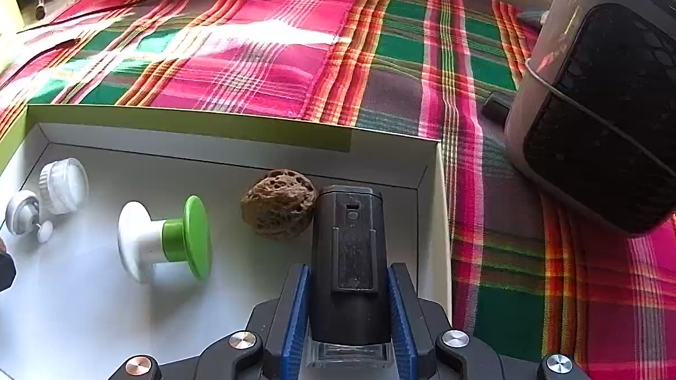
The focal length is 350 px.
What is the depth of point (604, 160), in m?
0.131
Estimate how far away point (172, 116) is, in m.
0.145
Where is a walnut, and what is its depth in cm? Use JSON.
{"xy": [278, 206], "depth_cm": 12.8}
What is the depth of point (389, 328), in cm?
10.2
